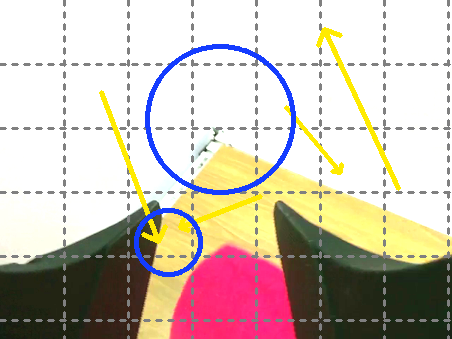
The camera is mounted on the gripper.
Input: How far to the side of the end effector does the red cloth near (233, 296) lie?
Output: 13 millimeters right
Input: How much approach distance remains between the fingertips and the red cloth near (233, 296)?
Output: 22 millimeters
